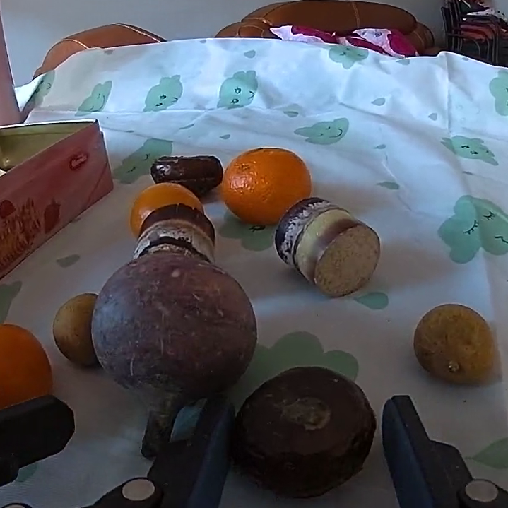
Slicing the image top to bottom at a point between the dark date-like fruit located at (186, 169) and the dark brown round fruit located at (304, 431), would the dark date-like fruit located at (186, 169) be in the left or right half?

Left

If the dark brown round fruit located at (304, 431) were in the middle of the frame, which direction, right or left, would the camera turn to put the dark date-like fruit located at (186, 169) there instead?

Left

